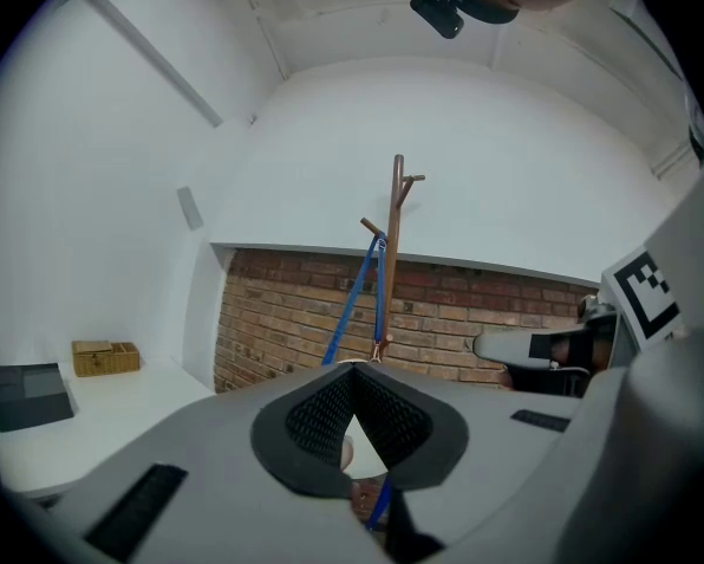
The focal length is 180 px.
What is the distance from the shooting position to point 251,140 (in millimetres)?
839

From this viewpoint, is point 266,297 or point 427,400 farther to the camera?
point 266,297

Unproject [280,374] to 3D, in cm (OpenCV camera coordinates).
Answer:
(-32.4, 42.0, 72.9)

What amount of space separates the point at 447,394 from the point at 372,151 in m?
0.83

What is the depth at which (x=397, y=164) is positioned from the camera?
1.596ft

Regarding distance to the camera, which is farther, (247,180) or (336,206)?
(247,180)

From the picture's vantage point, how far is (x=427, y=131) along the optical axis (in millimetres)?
606

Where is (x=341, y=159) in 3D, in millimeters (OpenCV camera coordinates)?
(-45, -524, 665)

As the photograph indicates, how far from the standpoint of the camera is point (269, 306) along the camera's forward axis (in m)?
0.79

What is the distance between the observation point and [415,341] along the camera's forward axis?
641mm

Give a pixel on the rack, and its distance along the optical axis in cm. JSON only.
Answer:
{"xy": [391, 245], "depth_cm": 45.5}

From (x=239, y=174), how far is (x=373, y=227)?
886 millimetres

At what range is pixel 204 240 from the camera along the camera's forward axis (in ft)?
2.43

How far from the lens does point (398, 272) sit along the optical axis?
0.69m

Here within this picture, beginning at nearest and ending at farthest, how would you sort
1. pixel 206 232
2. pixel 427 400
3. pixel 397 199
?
pixel 427 400 → pixel 397 199 → pixel 206 232

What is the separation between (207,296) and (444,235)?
111.4 centimetres

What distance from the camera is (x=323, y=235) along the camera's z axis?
62.8 centimetres

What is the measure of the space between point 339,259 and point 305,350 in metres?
0.42
